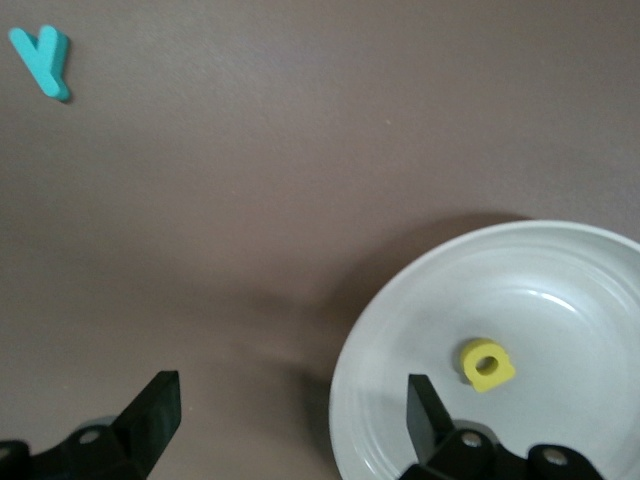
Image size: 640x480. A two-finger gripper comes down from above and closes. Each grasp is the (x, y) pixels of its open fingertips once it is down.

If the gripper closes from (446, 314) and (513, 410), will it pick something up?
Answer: Yes

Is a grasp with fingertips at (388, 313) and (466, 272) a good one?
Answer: No

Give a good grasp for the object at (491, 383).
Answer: [[444, 380], [522, 342]]

